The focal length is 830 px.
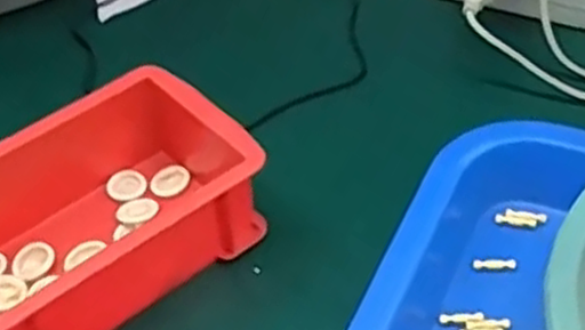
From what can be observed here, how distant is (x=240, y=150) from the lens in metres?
0.364

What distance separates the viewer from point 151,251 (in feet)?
1.146

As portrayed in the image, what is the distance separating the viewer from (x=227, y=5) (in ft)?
1.918

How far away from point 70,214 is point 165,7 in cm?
19.7

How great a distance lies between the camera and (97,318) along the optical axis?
353 millimetres

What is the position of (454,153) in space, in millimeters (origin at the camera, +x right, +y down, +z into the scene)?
(74, -5, 386)

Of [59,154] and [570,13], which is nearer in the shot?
[59,154]

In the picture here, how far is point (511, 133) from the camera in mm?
399

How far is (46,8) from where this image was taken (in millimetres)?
553

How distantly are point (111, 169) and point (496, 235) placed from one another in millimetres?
194

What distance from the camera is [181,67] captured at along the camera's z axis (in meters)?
0.571

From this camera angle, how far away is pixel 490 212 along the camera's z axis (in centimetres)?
39.4

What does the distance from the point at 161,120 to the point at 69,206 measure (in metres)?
0.064

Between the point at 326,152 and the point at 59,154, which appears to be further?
the point at 326,152

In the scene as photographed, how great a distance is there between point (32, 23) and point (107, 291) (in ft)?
0.889

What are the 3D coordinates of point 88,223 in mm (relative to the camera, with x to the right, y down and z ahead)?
(-105, 30, 426)

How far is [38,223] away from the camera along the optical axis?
0.412m

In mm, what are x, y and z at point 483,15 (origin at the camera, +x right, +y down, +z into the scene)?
(102, -80, 450)

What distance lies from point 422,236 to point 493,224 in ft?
0.184

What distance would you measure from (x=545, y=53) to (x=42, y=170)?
0.272 metres
